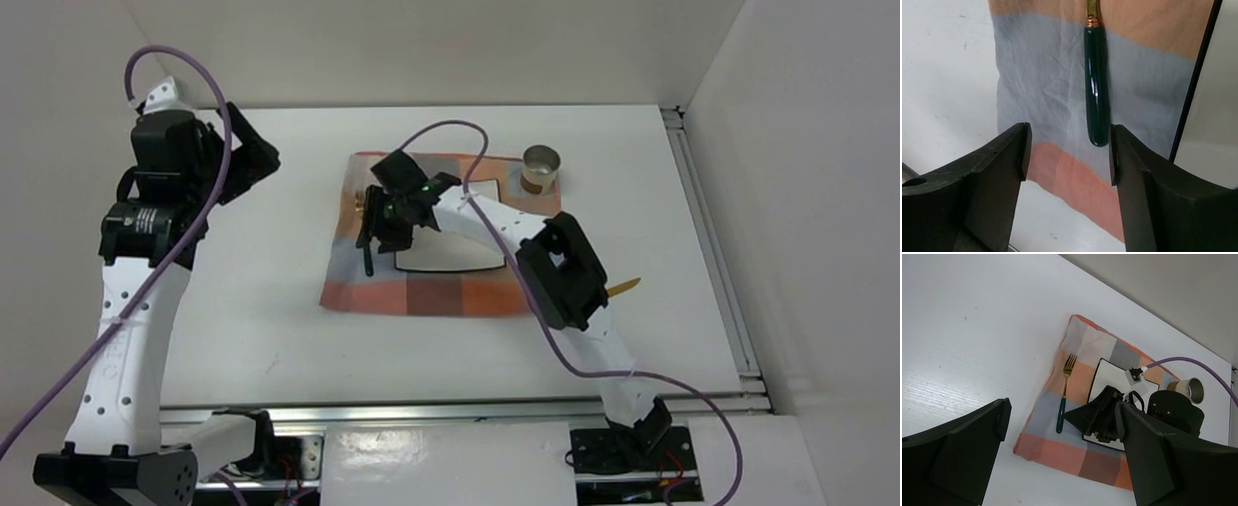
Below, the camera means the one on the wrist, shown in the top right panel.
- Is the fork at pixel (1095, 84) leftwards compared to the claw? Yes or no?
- No.
